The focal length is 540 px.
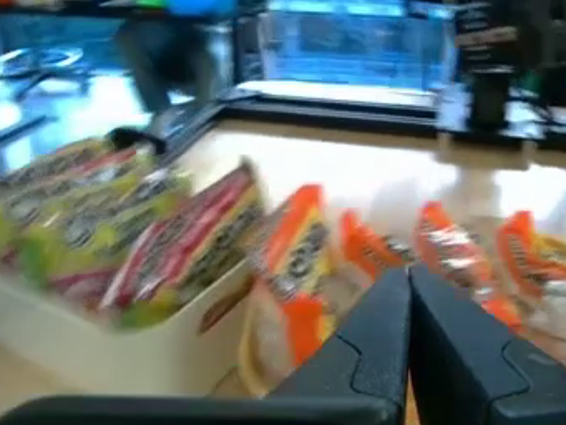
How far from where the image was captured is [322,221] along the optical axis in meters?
0.32

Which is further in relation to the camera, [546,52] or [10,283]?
[546,52]

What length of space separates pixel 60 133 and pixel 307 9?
1587 millimetres

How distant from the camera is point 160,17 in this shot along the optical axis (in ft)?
6.61

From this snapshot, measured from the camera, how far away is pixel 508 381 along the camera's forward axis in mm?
60

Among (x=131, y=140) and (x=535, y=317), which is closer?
(x=535, y=317)

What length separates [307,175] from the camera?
611 millimetres

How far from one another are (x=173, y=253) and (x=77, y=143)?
17.5 centimetres

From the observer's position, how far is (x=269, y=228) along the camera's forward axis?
0.31 m

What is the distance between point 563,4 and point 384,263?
0.954ft

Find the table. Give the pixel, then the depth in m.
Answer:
(365,163), 0.634 m

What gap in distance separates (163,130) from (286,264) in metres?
0.42

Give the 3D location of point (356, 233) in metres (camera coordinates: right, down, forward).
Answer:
(0.043, 0.012, 0.312)

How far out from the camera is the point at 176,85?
2534mm

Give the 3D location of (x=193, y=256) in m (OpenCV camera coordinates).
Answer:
(-0.048, 0.024, 0.305)

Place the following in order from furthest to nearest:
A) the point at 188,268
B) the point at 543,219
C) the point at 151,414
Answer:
1. the point at 543,219
2. the point at 188,268
3. the point at 151,414

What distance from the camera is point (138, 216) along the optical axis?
356mm

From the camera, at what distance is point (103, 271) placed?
0.33 metres
